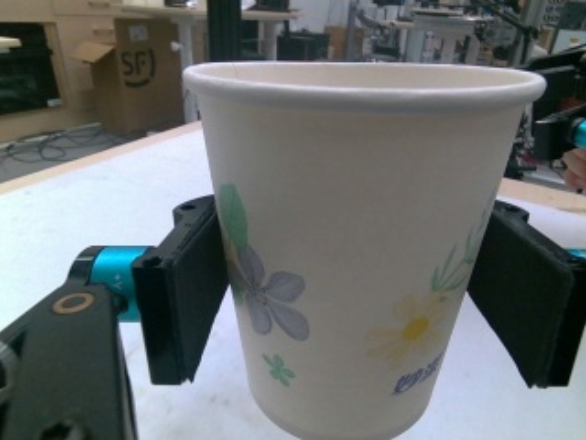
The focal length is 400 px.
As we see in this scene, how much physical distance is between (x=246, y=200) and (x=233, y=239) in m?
0.013

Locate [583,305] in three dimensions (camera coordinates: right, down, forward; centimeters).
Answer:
(5.1, 1.5, 6.8)

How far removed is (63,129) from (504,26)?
2.423 meters

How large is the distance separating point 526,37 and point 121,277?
1684mm

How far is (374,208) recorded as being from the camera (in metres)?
0.063

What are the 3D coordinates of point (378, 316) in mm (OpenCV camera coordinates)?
(16, 18, 75)

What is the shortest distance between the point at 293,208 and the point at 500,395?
0.194 m

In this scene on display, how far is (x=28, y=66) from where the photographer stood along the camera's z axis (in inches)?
87.91

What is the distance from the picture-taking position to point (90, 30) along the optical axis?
7.905 feet

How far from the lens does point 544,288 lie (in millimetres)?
72

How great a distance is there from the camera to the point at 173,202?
0.372 meters

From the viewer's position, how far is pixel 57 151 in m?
2.153

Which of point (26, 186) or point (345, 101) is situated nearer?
point (345, 101)

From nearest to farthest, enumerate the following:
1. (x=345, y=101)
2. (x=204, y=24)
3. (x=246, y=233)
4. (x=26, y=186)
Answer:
(x=345, y=101) → (x=246, y=233) → (x=26, y=186) → (x=204, y=24)

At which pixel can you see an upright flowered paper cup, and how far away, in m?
[361, 239], 0.066 m

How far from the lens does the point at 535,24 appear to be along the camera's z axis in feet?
4.325

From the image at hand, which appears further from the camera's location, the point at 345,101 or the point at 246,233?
the point at 246,233

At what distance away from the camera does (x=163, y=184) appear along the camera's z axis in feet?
1.334
